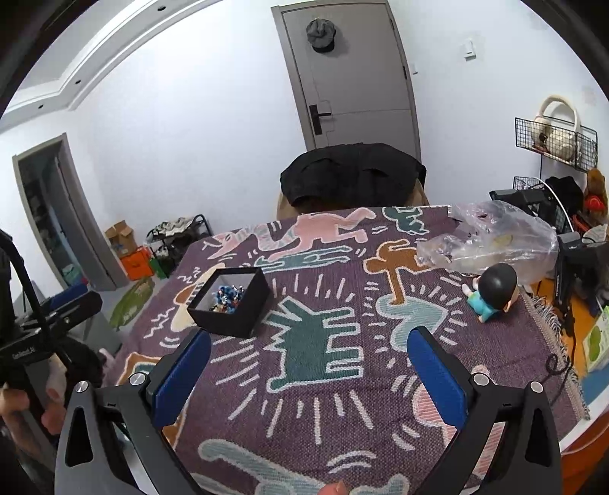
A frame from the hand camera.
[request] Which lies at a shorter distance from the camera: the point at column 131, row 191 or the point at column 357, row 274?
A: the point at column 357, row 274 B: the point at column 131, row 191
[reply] A
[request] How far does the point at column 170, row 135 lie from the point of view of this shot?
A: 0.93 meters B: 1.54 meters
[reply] B
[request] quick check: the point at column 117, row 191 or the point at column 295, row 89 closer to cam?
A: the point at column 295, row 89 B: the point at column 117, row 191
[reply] A
